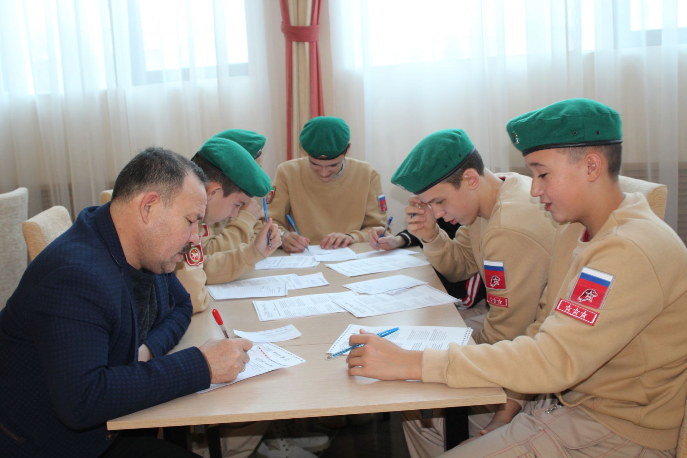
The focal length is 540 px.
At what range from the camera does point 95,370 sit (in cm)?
108

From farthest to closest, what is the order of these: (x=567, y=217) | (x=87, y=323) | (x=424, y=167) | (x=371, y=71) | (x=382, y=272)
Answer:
1. (x=371, y=71)
2. (x=382, y=272)
3. (x=424, y=167)
4. (x=567, y=217)
5. (x=87, y=323)

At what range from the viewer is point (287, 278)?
214cm

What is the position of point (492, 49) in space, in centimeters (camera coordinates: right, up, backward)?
(94, 113, -339)

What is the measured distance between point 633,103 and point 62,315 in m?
3.43

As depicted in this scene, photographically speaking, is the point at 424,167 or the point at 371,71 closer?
the point at 424,167

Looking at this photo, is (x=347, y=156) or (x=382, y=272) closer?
(x=382, y=272)

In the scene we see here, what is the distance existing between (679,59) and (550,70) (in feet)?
2.50

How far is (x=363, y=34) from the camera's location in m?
3.47

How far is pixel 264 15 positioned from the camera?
11.9 feet

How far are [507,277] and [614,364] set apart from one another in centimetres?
49

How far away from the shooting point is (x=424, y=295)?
1.79 meters

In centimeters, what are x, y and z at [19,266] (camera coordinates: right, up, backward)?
(-172, -20, -286)

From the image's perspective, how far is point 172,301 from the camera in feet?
5.36

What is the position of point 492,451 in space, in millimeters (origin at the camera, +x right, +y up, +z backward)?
(350, -521, -1263)

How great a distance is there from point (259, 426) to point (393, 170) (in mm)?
2073

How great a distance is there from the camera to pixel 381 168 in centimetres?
368

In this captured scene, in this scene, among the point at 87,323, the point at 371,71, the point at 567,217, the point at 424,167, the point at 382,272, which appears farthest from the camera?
the point at 371,71

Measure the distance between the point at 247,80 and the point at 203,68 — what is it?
314 millimetres

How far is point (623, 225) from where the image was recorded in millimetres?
1213

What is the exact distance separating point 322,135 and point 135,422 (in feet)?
6.62

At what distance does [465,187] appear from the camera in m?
1.89
